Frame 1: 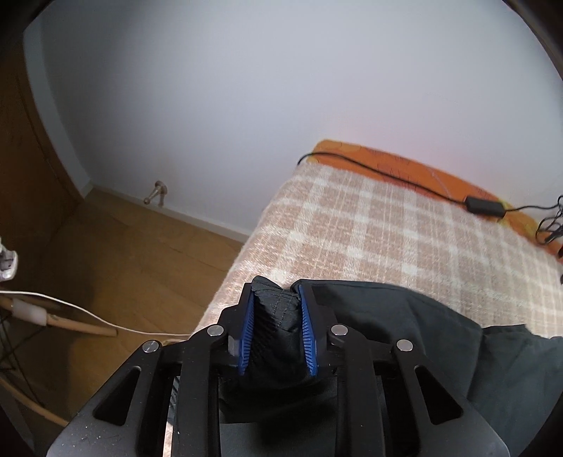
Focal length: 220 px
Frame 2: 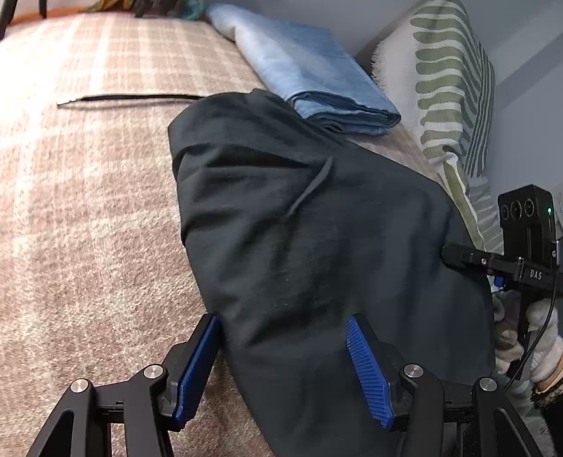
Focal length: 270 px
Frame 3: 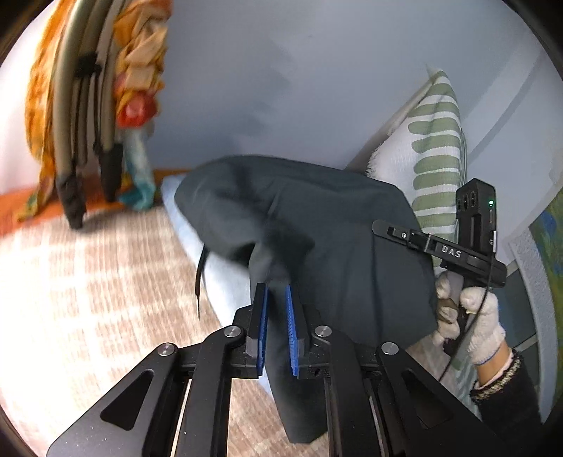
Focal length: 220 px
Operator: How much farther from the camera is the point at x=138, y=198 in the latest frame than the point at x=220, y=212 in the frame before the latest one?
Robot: 56 millimetres
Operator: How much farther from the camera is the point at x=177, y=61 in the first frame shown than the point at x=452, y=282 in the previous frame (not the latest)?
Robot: 77 millimetres
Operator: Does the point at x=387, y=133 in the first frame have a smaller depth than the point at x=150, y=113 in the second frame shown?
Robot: no
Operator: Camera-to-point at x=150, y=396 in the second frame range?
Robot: ~58 millimetres
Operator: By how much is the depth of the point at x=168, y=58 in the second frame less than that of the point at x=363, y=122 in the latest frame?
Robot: 145 millimetres
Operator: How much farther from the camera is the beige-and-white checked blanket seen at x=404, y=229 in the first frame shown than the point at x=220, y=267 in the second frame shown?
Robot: 52 millimetres
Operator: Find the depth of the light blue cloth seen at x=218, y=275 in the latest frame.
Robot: ~169 millimetres
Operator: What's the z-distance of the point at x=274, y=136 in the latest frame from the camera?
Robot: ~301 millimetres
